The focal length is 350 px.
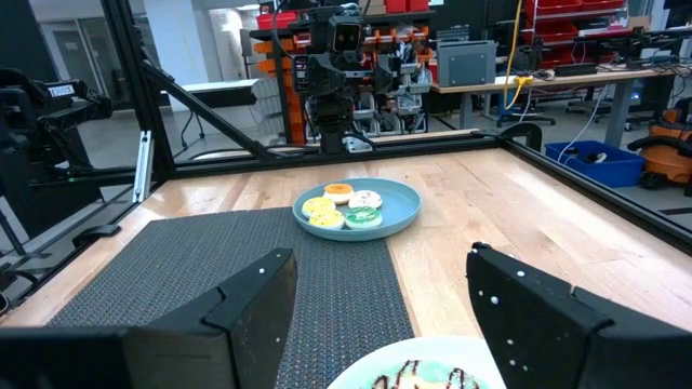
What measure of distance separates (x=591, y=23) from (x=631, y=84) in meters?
1.27

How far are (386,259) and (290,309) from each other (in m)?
0.31

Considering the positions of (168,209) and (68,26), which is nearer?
(168,209)

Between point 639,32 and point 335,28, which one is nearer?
point 335,28

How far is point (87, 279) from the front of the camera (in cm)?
40.6

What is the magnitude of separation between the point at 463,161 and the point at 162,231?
0.53m

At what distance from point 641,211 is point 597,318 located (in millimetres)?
475

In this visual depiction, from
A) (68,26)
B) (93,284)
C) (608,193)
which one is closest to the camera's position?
(93,284)

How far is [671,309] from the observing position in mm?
292

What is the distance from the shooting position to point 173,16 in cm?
404.3

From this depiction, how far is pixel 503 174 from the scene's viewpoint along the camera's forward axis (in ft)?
1.95

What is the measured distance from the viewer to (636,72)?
2388 millimetres

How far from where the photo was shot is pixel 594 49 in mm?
3390

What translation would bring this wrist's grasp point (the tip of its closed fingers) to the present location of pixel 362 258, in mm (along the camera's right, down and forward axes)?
(5, 51, 289)

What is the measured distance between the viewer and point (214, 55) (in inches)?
170.28

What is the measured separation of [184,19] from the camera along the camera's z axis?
4.06m

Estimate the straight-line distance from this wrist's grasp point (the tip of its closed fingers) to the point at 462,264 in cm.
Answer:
29.2

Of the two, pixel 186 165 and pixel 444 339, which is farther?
pixel 186 165

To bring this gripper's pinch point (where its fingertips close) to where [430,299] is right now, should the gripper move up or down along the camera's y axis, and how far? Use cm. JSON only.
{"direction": "down", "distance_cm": 7.7}

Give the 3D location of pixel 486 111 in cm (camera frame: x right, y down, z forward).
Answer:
(131.9, -82.5, 338.3)

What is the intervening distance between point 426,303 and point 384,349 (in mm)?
88

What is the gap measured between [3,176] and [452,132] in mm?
3154

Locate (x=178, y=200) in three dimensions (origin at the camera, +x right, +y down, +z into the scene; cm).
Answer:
(-29.8, 0.6, 61.4)

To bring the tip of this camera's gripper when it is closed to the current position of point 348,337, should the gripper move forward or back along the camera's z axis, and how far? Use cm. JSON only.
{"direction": "forward", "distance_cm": 18.4}

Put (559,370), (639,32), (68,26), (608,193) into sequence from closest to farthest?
(559,370) < (608,193) < (639,32) < (68,26)

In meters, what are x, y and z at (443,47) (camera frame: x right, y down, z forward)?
(0.595, -0.946, 2.203)

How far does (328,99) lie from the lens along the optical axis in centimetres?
68.3
